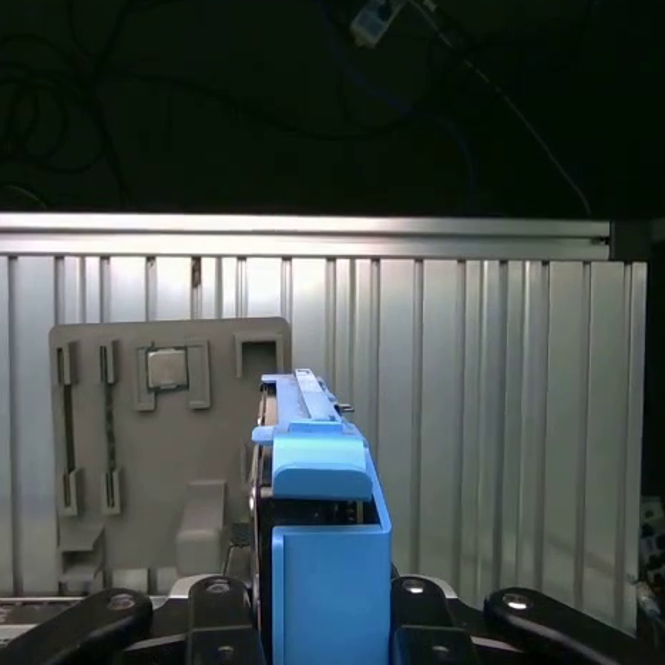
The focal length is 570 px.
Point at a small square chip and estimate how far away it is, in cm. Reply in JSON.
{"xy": [165, 370], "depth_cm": 48.3}
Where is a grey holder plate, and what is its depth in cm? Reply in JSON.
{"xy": [170, 453], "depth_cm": 49.4}
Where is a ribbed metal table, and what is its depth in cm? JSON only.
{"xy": [501, 410], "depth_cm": 51.9}
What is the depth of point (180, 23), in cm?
130.7
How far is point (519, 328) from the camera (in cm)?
51.8
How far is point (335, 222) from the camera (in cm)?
50.3
